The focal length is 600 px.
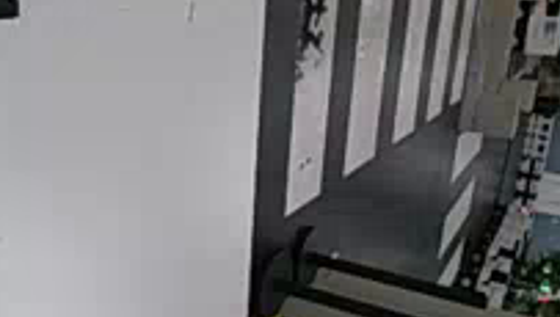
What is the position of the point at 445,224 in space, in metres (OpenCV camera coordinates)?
(1.903, 0.775, 7.037)

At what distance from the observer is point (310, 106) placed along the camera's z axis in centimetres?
278.9

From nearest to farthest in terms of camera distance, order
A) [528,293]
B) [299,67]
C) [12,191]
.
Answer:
[12,191] < [299,67] < [528,293]

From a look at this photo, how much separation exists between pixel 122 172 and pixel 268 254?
2225 mm

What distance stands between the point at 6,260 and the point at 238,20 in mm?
337

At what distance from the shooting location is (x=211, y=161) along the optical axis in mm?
613

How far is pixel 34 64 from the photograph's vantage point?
39.0 cm

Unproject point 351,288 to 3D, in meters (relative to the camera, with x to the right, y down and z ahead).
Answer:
(0.390, 0.718, 3.299)

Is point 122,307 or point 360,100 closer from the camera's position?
point 122,307

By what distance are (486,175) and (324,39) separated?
7700 mm

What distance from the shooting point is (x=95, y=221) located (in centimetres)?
47.0

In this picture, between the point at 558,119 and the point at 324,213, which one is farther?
the point at 558,119

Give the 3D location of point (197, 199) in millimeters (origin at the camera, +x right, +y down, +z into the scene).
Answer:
(-84, 42, 599)

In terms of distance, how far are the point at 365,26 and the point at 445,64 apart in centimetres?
224.6

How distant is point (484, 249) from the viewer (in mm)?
10215

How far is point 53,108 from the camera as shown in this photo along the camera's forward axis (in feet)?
1.35

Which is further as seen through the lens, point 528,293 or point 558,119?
point 558,119

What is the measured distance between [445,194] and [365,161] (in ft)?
10.36

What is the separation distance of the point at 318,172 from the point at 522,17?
22.039 ft

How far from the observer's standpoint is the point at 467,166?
7.75 m

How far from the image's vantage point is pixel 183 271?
597mm

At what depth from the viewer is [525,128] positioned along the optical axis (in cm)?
1468.8

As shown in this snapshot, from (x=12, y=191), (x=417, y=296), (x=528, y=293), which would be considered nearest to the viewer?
(x=12, y=191)
